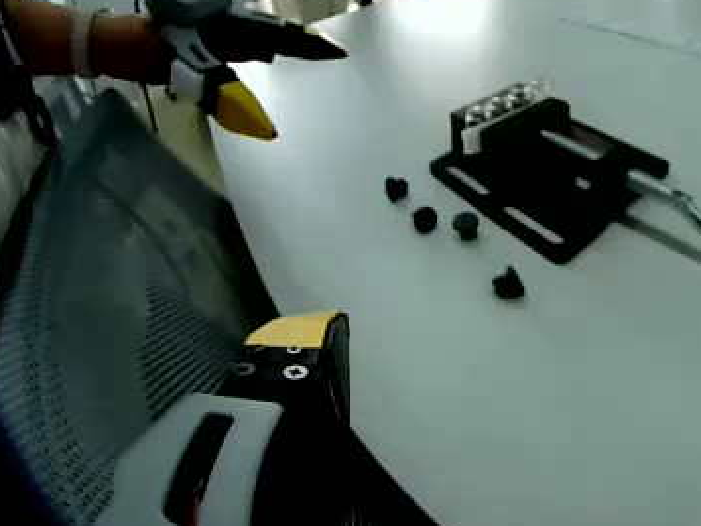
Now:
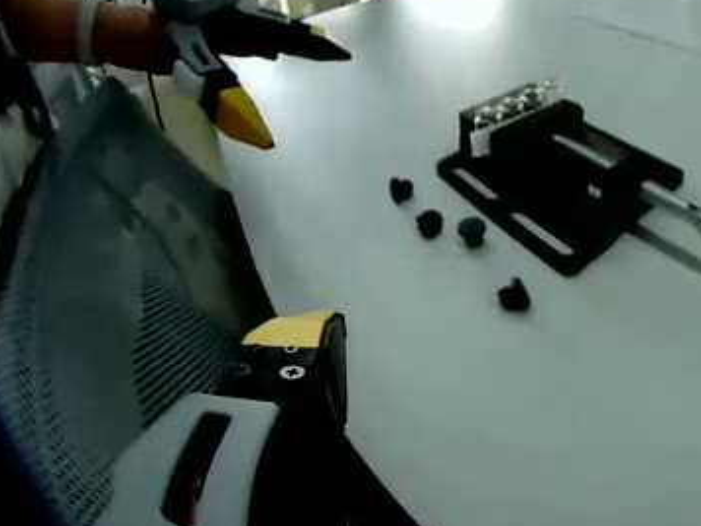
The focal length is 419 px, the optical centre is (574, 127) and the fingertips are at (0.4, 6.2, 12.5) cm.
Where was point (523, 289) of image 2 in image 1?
[517, 278]
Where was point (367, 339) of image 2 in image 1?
[370, 340]
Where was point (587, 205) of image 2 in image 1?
[576, 197]
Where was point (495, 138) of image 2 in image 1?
[485, 136]
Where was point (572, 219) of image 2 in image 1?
[561, 210]
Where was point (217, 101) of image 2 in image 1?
[217, 96]
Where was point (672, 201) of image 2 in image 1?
[658, 189]
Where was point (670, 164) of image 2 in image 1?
[655, 155]
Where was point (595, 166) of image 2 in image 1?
[582, 158]
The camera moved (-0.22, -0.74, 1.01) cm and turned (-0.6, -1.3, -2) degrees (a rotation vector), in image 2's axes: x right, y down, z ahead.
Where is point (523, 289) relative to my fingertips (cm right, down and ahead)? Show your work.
Same point in image 1: (517, 278)
Lens distortion: too large to triangulate
Depth ≈ 22.3 cm
Right of the camera ≈ -2.9 cm
Down from the camera ≈ 9.1 cm
Offset = (right, down, depth) − fingertips = (-2.9, 9.1, 22.3) − (0.4, 6.2, 12.5) = (-3.3, 2.9, 9.8) cm
If I closed now, would that point be between the fingertips? no
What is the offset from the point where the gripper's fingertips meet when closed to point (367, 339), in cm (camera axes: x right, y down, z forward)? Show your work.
Same point in image 1: (370, 340)
Lens distortion: too large to triangulate
Depth ≈ 19.2 cm
Right of the camera ≈ -11.6 cm
Down from the camera ≈ 11.9 cm
Offset = (right, down, depth) − fingertips = (-11.6, 11.9, 19.2) − (0.4, 6.2, 12.5) = (-12.0, 5.7, 6.7) cm
If I closed now, would that point be between the fingertips? no
